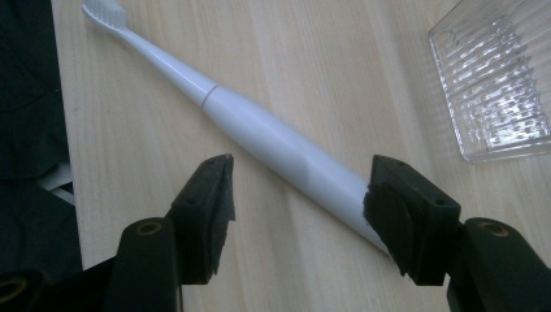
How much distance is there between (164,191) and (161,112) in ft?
0.144

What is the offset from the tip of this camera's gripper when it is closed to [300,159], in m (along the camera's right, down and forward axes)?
(0.005, -0.007, 0.034)

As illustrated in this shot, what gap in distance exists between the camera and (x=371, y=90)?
0.182m

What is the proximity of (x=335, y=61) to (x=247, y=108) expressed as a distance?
74 millimetres

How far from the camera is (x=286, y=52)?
17.5cm

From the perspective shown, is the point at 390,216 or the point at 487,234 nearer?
the point at 487,234

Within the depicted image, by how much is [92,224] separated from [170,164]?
0.158 ft

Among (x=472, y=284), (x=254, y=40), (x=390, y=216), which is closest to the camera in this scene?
(x=472, y=284)

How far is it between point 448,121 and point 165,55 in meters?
0.183

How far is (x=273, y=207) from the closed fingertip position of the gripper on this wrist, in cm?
5.2

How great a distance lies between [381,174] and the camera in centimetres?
9.2

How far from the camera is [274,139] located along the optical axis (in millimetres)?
145

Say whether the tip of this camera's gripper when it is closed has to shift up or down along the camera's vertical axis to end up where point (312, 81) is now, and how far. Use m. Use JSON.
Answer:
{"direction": "up", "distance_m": 0.055}

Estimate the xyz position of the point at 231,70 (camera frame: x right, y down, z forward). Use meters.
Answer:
(-0.025, -0.051, 0.167)

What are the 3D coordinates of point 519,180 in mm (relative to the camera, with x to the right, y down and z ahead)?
(170, 16, 194)

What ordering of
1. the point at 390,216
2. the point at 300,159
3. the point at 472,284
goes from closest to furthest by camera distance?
the point at 472,284, the point at 390,216, the point at 300,159

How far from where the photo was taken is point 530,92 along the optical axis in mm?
139

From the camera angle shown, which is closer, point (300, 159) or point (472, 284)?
point (472, 284)

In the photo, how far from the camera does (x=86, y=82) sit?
0.152 m

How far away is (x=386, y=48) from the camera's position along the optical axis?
0.619ft

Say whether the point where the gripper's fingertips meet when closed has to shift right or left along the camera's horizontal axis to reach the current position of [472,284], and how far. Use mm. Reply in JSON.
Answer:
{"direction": "right", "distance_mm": 36}

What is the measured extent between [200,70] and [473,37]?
161 millimetres

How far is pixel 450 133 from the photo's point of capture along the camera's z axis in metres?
0.188

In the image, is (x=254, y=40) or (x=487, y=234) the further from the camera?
(x=254, y=40)

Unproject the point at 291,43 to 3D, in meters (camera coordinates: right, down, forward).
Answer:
(0.011, -0.071, 0.177)

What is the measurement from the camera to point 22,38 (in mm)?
219

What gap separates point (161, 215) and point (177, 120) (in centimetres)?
5.2
